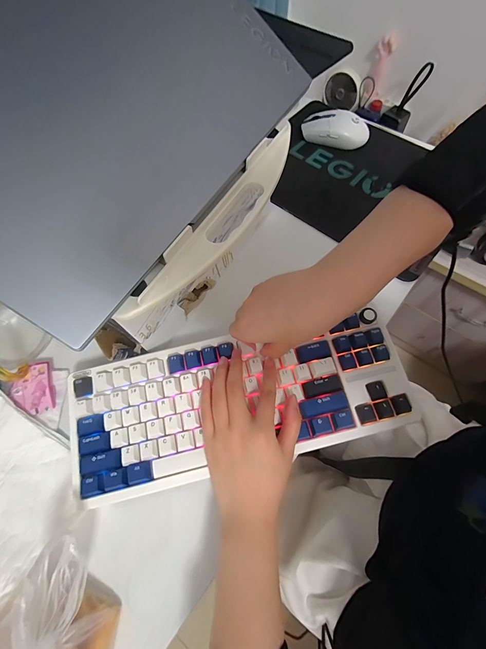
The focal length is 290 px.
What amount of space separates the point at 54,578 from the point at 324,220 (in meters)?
0.494

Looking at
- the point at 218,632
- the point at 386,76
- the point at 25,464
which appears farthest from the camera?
the point at 386,76

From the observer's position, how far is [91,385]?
0.324 meters

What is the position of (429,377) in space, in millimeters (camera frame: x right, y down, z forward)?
(707, 201, 1107)

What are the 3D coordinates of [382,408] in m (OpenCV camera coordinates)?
(0.147, 0.088, 0.308)

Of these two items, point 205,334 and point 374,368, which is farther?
point 205,334

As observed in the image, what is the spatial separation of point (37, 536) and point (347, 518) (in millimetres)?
404

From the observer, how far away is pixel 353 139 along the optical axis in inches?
19.26

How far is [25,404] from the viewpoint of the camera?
1.103 ft

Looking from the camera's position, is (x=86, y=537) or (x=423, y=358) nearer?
(x=86, y=537)

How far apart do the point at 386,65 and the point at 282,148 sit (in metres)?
0.778

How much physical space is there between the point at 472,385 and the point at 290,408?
102.0cm

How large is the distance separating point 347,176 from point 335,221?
10.3 cm

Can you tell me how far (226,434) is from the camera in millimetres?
271

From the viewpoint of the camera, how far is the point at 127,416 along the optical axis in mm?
310

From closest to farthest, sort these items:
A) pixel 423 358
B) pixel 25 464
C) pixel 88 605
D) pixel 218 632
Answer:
pixel 218 632, pixel 88 605, pixel 25 464, pixel 423 358

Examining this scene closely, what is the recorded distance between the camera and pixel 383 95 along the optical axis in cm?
85.3

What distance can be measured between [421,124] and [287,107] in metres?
0.904

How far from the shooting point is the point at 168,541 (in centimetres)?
29.2

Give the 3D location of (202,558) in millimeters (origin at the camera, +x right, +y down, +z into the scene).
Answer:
(-40, 231, 289)

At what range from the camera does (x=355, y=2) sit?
2.218 feet

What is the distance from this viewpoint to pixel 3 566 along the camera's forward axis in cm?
28.0

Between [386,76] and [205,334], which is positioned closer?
[205,334]
